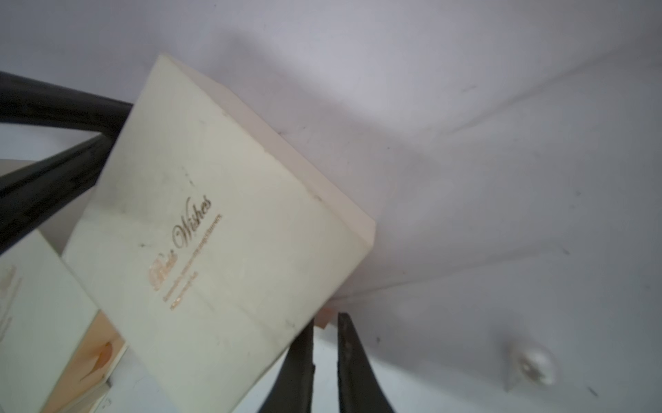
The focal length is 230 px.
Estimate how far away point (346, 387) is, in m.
0.064
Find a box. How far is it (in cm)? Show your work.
Position in the image: (214, 232)
Opposite edges: (106, 163), (299, 333)
Size in pixels = sqrt((299 - 106)^2 + (333 - 163)^2) = 257 px
True size ≈ 9.1 cm
Distance from the camera = focal length * true size / size in pixels = 230 * 9.1 / 257 = 8.1 cm
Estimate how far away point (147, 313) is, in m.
0.086
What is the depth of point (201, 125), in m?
0.078
